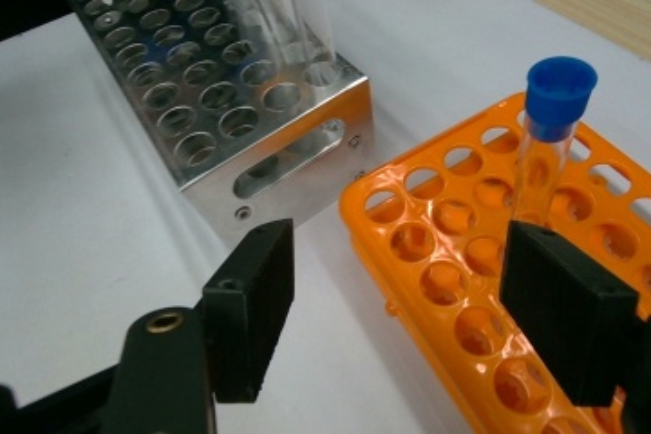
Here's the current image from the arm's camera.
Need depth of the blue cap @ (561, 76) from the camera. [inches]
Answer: I'd say 4.0 inches.
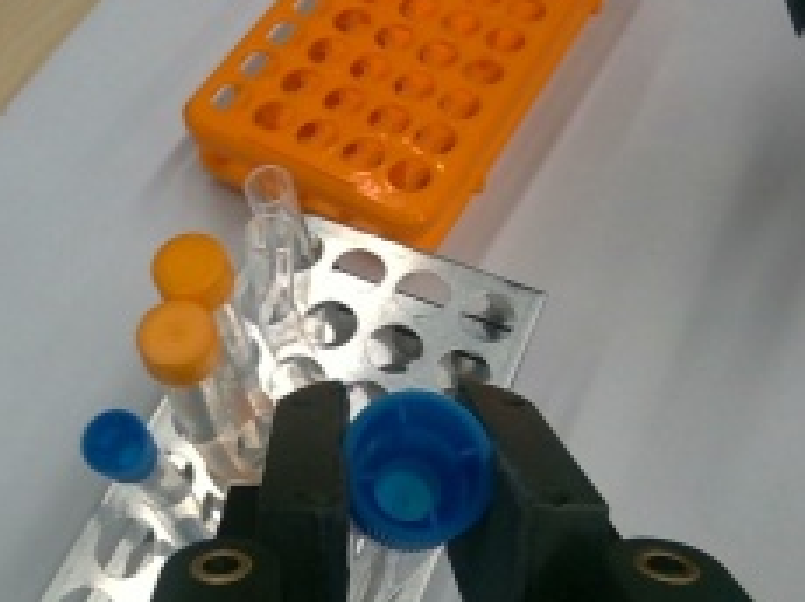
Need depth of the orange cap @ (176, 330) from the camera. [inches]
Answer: I'd say 7.7 inches.
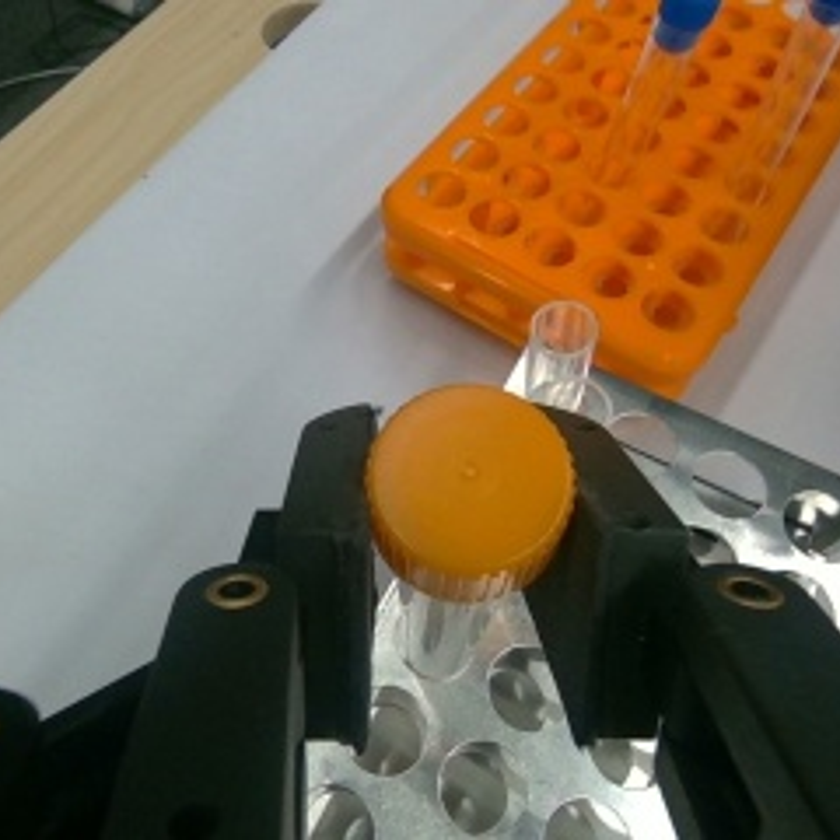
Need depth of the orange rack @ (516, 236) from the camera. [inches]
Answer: I'd say 10.3 inches.
